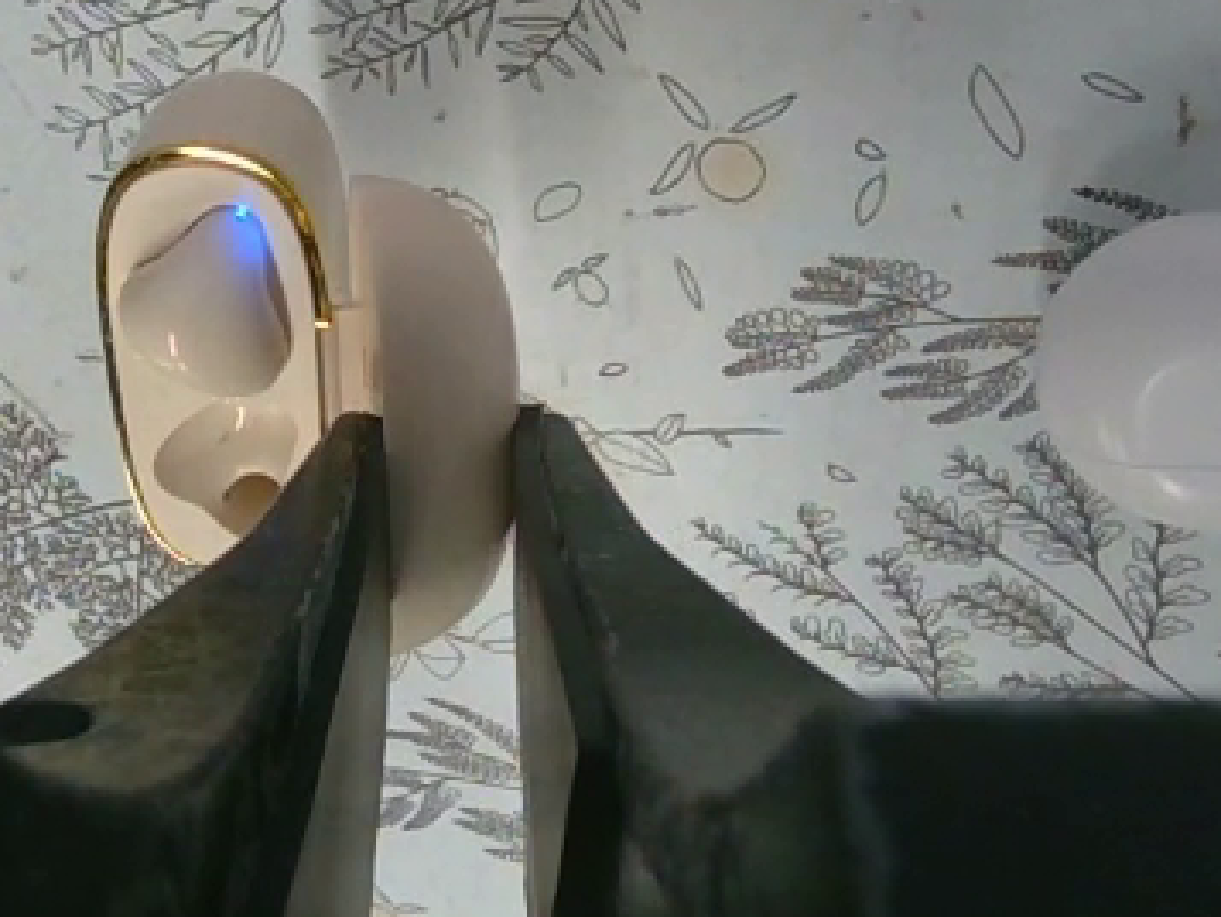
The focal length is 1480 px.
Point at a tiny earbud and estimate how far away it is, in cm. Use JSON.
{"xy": [196, 309], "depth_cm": 14.2}
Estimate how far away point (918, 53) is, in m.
0.185
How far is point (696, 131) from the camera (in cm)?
20.0
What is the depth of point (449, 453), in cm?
14.1
